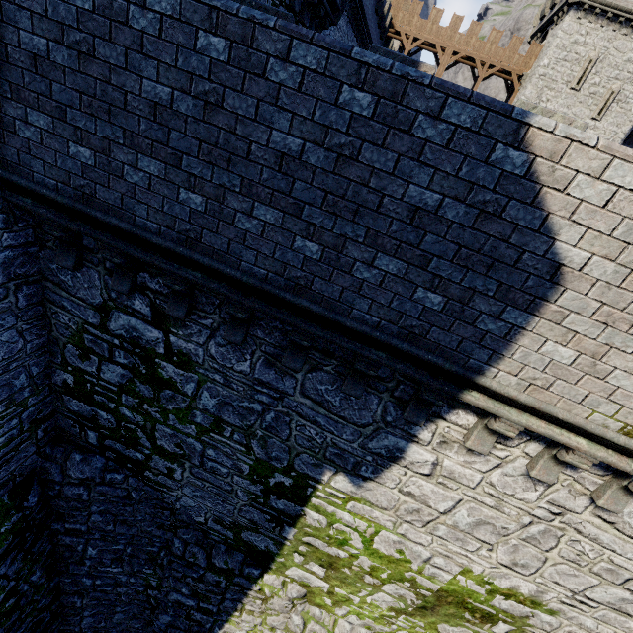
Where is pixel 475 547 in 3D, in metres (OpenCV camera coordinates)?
(2.91, 4.23, 5.80)

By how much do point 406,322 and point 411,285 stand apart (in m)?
0.47

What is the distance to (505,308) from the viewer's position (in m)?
3.42

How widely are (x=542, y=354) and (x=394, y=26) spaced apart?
41.4m

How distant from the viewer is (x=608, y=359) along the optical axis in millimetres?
3387

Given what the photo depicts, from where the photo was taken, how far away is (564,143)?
273 cm

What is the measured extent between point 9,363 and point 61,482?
12.0 feet

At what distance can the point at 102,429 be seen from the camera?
711 cm

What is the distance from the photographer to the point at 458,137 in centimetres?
290

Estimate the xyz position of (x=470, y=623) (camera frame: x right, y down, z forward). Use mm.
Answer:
(3312, 6614, 6816)

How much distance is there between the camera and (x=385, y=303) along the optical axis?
3.73 metres

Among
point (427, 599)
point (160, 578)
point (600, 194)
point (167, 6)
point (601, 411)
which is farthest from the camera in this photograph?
point (160, 578)

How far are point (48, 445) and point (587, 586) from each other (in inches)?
448

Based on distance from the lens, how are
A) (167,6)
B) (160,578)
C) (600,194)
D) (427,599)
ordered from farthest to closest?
(160,578)
(427,599)
(167,6)
(600,194)

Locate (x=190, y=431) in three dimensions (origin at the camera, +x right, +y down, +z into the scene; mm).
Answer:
(-2545, 2325, 6387)

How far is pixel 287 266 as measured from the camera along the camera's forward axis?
383 cm

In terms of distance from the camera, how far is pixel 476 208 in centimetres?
310

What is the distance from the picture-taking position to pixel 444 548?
601cm

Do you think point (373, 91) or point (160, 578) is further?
point (160, 578)

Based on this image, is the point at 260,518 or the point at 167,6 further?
the point at 260,518

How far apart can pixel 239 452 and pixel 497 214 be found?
5890 mm

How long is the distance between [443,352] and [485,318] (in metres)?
0.61

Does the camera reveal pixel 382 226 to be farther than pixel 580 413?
No
